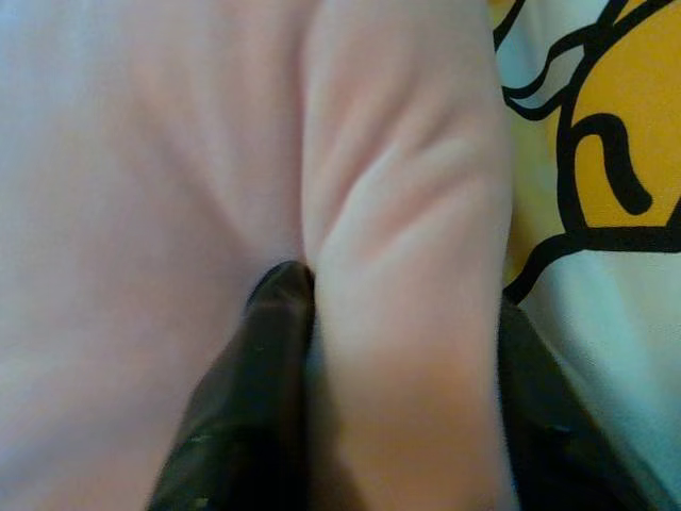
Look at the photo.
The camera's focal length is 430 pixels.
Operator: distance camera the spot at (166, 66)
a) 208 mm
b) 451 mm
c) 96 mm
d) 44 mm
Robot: c)
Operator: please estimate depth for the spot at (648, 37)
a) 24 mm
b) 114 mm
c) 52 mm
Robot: b)
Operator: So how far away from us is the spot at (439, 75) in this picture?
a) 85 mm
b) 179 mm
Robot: a)
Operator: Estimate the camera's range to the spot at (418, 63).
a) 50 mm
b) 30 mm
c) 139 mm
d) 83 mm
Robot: d)
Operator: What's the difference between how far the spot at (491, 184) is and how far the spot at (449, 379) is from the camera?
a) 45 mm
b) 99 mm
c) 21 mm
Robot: c)
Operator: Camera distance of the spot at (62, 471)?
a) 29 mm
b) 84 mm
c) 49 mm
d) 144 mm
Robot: b)
